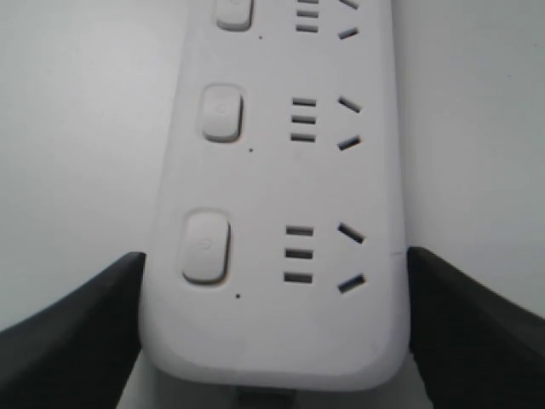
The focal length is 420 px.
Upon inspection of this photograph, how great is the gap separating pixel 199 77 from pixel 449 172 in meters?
0.10

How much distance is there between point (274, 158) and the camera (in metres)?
0.12

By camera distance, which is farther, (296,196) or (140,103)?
(140,103)

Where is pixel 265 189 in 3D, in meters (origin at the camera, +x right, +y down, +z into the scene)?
(-0.002, 0.001, 0.118)

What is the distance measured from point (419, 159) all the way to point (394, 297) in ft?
0.22

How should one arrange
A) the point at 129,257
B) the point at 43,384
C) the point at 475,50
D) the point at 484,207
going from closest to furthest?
1. the point at 43,384
2. the point at 129,257
3. the point at 484,207
4. the point at 475,50

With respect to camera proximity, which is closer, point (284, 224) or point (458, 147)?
point (284, 224)

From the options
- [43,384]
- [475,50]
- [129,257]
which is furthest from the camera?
[475,50]

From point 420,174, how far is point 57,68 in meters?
0.14

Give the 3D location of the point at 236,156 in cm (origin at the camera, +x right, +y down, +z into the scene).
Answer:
(-1.0, -0.8, 12.1)

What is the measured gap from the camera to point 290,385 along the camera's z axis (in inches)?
3.98

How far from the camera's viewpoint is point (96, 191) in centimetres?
14.7

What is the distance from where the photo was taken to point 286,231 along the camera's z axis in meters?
0.11

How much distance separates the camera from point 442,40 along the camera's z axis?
17.9 centimetres

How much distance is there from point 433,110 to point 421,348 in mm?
95

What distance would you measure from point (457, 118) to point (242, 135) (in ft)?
0.30

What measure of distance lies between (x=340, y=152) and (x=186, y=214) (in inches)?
1.88

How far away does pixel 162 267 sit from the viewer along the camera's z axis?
10.9 cm

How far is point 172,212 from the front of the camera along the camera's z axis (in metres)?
0.11

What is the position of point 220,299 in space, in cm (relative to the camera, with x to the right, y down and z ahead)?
(-1.3, 2.9, 10.6)

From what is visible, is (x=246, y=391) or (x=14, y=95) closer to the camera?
(x=246, y=391)

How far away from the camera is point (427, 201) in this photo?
152 mm

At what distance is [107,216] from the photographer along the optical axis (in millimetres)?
144
